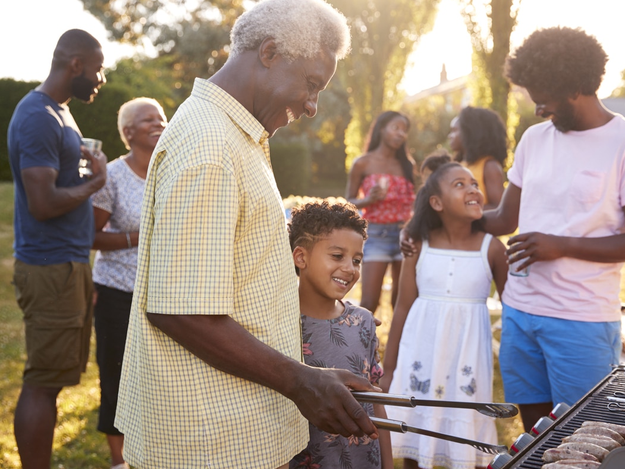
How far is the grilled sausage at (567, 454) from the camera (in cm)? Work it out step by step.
Endpoints: (542, 459), (596, 458)
True size: about 13.2 cm
Size in pixels = sqrt((596 - 542)^2 + (459 - 458)^2) = 54 px
Focal length: about 670 px
Distance = focal length * true size / size in pixels = 670 * 13.2 / 54 = 163.8 cm
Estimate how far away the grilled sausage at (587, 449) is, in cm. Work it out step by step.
Endpoints: (561, 443), (604, 457)
True size: about 11.2 cm
Size in pixels = sqrt((604 - 561)^2 + (457 - 443)^2) = 45 px
Distance = focal length * true size / size in pixels = 670 * 11.2 / 45 = 166.8 cm
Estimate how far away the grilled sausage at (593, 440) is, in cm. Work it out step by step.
Endpoints: (565, 437), (621, 446)
True size: about 14.7 cm
Size in pixels = sqrt((621 - 565)^2 + (446 - 437)^2) = 57 px
Distance = focal length * true size / size in pixels = 670 * 14.7 / 57 = 172.8 cm
